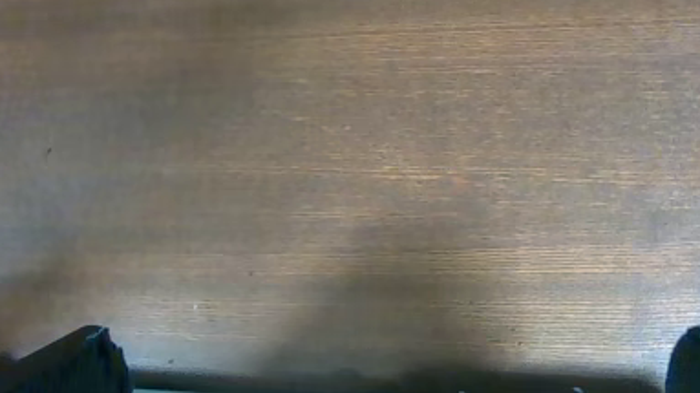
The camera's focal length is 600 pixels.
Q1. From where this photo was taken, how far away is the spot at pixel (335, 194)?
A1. 42.4cm

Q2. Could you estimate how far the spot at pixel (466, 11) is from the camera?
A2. 41.3cm

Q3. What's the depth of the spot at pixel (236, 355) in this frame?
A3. 43.1cm

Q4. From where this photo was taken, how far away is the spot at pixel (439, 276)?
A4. 40.0cm

